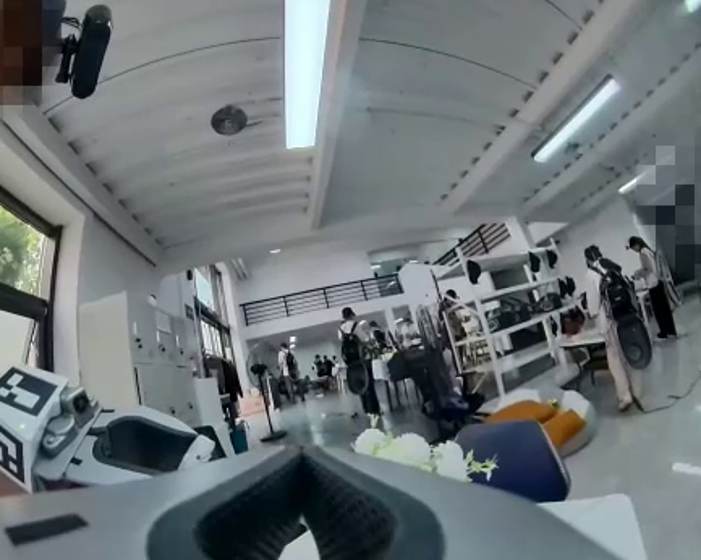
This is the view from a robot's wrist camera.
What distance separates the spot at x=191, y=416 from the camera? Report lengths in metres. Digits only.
1.452
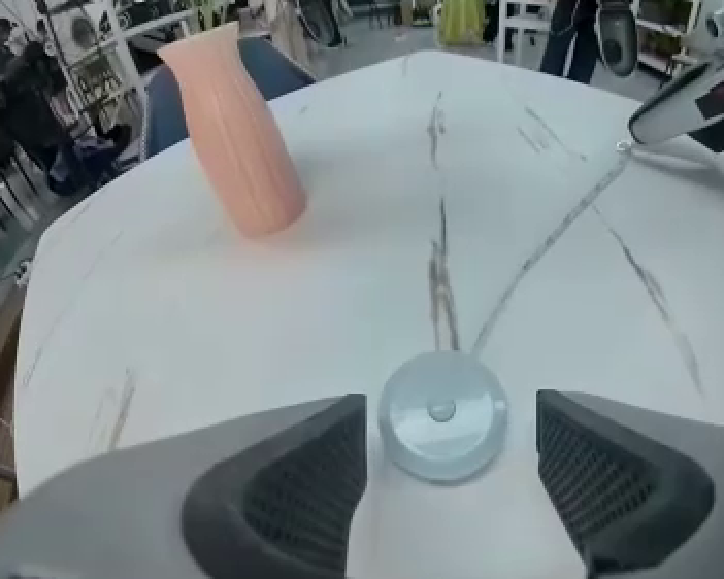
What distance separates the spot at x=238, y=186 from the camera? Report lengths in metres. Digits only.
0.190
